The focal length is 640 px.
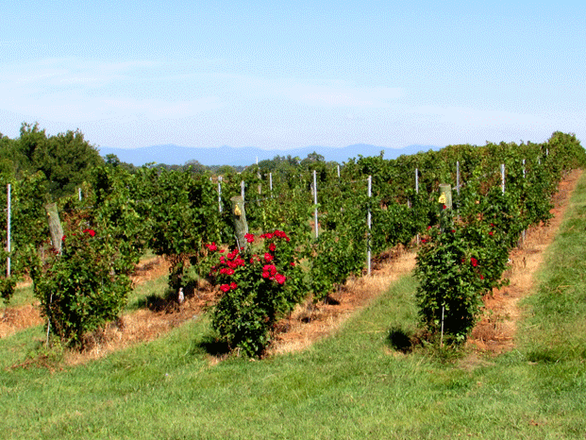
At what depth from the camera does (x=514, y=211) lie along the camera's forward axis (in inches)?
541

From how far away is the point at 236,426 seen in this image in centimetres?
622

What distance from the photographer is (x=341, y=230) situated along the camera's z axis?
12.3 m

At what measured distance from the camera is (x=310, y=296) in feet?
41.8

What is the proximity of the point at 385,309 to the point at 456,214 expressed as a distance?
2584mm

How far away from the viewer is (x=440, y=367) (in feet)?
26.7

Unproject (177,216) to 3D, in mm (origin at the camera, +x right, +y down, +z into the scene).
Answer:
(-2313, -67, 12726)

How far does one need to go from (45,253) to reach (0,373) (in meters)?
9.63

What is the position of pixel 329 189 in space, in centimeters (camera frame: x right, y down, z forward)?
(99, -83, 1713)

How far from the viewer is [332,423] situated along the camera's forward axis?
6.21 metres

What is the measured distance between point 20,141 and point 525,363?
4148cm

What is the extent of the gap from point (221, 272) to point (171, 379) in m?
1.65

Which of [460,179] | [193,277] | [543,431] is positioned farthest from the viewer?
[460,179]

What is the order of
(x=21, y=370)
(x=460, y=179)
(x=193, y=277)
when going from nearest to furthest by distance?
(x=21, y=370) → (x=193, y=277) → (x=460, y=179)

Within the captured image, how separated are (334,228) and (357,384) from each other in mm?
5301

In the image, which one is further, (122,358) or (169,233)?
(169,233)

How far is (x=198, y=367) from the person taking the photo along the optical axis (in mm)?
8447

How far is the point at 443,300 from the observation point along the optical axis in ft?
28.7

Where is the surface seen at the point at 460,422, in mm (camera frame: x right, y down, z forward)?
(1606, 1936, 6163)

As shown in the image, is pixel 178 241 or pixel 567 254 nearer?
pixel 178 241

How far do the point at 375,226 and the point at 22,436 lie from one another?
9584 millimetres

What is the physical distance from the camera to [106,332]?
33.1 ft

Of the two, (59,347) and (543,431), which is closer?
(543,431)
